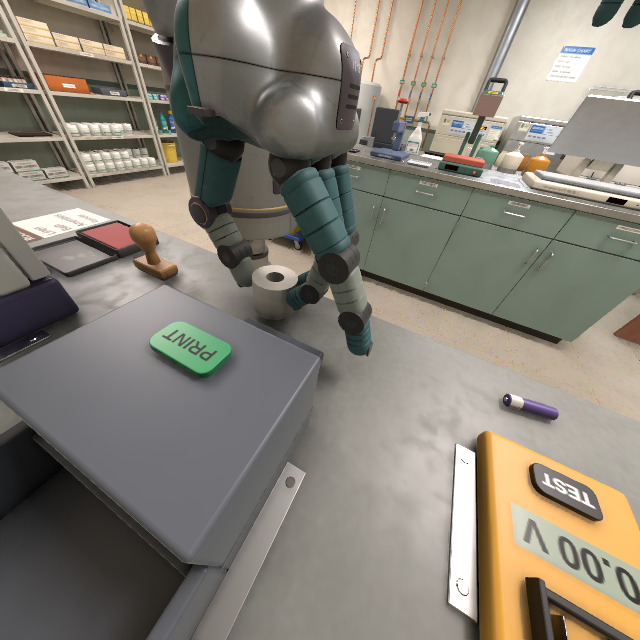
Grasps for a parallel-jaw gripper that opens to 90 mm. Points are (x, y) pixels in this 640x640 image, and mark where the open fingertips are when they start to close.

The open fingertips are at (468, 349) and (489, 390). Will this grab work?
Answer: No

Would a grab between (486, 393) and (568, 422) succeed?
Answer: Yes

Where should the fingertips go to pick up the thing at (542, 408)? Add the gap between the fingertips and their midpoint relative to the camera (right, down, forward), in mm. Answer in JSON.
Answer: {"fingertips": [[522, 395], [532, 423]], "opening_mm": 35, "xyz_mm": [230, 99, 260]}

